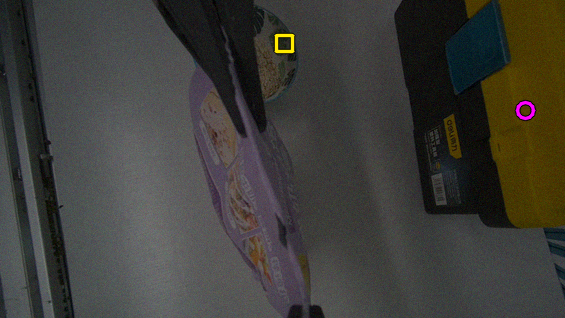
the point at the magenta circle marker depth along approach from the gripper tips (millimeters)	152
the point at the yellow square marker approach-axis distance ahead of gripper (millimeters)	264
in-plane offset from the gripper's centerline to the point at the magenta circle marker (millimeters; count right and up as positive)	203, 59
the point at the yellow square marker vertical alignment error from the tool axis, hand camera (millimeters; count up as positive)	120
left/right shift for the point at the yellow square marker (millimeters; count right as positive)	-28
